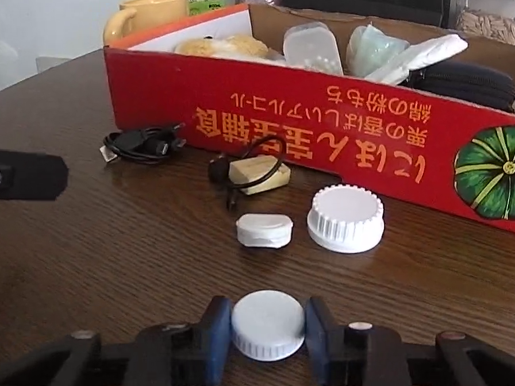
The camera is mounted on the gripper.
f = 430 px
(1) From where the camera stands, is the red cardboard box at pixel [323, 142] or the small white case at pixel [264, 231] closer?
Solution: Going with the small white case.
(2) Before I do anything, I need to know how wide the large ribbed white lid at pixel [344, 220] is. I need it in m. Roughly is fine.
Solution: Around 0.04 meters across.
(3) Work out which of the small white round cap at pixel [268, 332] and the large ribbed white lid at pixel [344, 220] is closer to the camera.
Solution: The small white round cap sits closer.
